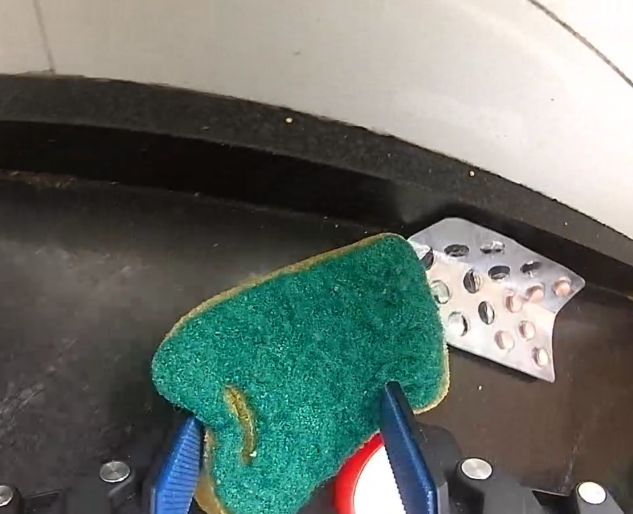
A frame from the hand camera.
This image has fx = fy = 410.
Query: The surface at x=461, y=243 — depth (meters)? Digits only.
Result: 0.144
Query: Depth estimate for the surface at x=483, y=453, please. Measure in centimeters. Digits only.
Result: 14.7
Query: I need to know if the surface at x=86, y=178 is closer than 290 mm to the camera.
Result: Yes.
